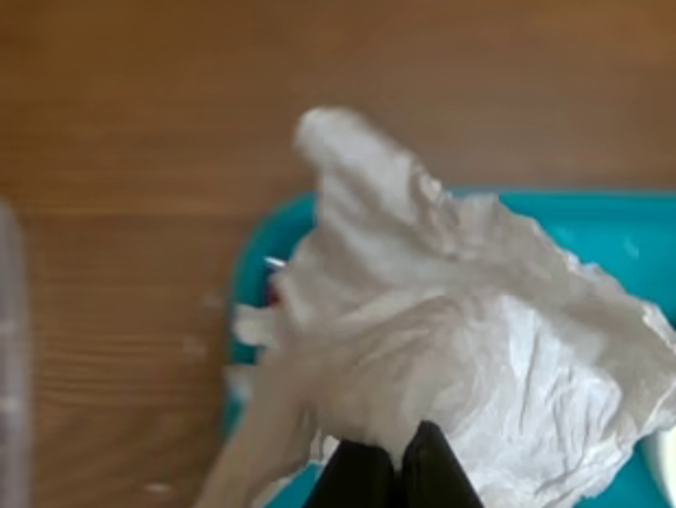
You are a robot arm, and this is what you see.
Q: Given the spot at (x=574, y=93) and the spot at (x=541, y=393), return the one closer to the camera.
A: The spot at (x=541, y=393) is the nearer one.
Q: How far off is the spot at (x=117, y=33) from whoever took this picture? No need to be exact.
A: I'd estimate 0.36 meters.
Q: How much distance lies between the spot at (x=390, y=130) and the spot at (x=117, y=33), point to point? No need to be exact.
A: Around 0.14 meters.
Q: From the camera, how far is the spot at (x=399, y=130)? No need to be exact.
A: About 0.35 meters.
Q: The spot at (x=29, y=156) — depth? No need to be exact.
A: I'd estimate 0.35 meters.
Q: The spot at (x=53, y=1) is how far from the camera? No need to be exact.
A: The depth is 0.36 meters.
